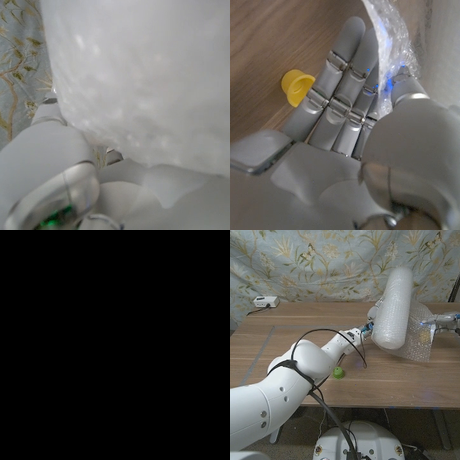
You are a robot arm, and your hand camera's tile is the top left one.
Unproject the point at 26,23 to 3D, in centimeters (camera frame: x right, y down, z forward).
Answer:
(-34.2, -32.4, 57.0)

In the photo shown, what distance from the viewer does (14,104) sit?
40.8 centimetres

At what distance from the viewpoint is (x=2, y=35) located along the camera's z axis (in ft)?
1.607

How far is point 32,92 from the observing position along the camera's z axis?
457mm

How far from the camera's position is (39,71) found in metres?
0.505

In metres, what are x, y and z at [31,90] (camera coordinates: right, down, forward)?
(-0.263, -0.070, 0.456)

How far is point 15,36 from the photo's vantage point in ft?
1.680

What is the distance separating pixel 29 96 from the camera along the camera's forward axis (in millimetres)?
445

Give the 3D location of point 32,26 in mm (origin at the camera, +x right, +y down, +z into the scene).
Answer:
(-327, -321, 581)

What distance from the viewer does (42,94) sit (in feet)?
1.553

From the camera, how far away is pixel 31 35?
55.6cm

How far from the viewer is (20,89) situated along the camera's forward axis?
0.438 metres
